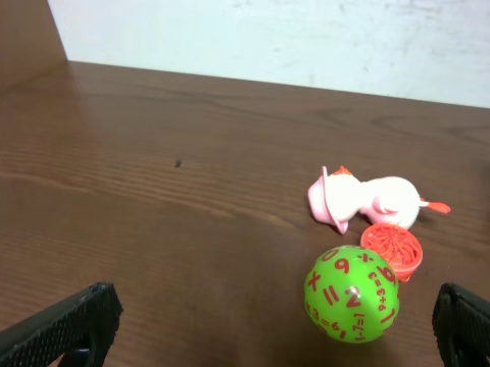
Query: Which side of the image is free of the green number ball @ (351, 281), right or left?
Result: left
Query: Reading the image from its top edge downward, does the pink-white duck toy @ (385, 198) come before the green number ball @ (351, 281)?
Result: yes
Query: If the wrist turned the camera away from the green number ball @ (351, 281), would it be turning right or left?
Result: left
